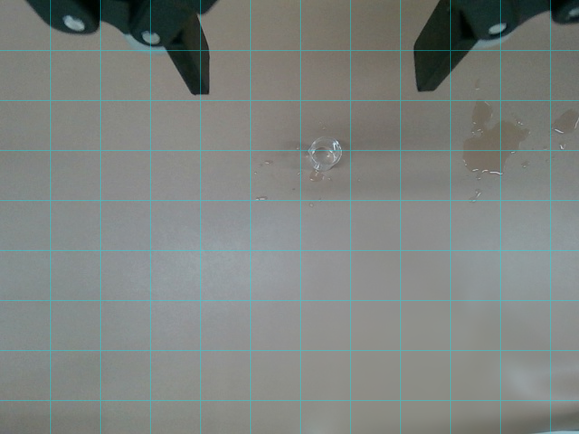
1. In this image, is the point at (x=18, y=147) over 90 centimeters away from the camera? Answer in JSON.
{"result": false}
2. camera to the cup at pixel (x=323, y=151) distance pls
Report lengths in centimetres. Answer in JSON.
{"result_cm": 63.4}
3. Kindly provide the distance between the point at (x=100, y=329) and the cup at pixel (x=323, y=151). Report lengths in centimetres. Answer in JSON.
{"result_cm": 50.6}
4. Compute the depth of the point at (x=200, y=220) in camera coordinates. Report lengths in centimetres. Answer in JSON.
{"result_cm": 62.5}
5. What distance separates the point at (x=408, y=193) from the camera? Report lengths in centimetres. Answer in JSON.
{"result_cm": 63.0}
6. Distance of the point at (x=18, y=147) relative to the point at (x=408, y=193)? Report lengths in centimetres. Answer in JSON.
{"result_cm": 71.0}
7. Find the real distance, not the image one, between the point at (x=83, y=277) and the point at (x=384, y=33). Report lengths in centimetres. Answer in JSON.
{"result_cm": 70.4}
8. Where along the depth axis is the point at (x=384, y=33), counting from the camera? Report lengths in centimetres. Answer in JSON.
{"result_cm": 64.7}
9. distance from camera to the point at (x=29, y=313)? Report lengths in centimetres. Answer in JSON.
{"result_cm": 61.1}
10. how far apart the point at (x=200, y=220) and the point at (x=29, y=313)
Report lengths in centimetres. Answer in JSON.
{"result_cm": 34.2}
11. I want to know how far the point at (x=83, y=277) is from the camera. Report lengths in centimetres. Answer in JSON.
{"result_cm": 61.6}
